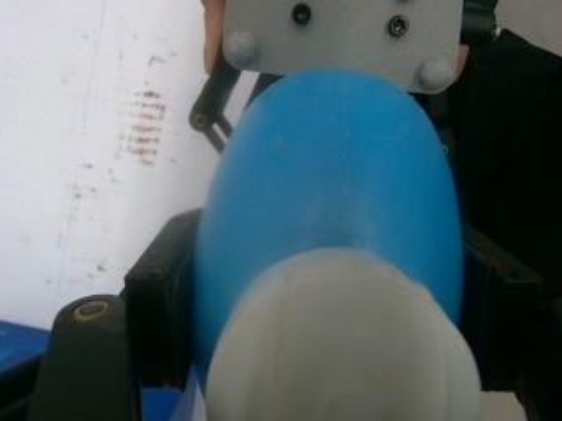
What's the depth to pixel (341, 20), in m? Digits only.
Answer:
0.129
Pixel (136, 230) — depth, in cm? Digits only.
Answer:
37.9
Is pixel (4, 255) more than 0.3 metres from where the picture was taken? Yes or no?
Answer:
Yes.
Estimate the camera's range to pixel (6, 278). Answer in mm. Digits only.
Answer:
388
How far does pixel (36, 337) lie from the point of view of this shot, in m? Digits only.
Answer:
0.368
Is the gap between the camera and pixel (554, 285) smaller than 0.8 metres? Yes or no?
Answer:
Yes.
